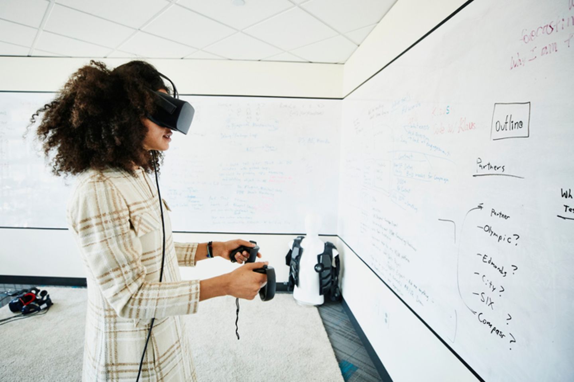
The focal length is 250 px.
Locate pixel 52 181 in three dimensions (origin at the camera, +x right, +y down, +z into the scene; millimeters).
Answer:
(-2502, -104, 2703)

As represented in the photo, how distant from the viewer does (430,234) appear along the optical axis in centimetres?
114

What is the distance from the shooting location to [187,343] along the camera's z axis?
98cm

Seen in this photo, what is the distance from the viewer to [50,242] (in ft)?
9.11

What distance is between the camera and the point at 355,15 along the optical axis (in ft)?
5.44

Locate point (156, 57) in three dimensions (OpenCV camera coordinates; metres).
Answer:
(-1.30, -1.33, 2.53)

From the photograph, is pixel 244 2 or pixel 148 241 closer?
pixel 148 241

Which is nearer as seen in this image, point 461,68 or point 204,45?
point 461,68

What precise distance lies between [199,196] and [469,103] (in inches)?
95.2

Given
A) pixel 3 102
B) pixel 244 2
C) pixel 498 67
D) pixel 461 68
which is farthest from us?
pixel 3 102

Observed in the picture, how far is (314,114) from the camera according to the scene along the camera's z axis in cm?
260

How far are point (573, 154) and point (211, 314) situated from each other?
2.51 m

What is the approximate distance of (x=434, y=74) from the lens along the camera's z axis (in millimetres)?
1126

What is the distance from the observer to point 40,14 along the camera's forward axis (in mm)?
1766

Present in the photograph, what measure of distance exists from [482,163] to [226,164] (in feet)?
7.29

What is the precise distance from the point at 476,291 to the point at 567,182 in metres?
0.46

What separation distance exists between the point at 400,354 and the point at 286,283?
4.95ft

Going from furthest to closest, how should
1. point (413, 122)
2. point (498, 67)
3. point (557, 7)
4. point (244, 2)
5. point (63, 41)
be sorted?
point (63, 41) > point (244, 2) > point (413, 122) > point (498, 67) > point (557, 7)

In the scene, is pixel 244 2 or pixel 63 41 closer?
pixel 244 2

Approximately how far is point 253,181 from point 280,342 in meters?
1.48

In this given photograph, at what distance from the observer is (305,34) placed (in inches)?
77.3

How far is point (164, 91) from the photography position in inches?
35.4

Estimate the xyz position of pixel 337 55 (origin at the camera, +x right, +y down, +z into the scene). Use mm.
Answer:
(467, -1258, 2346)
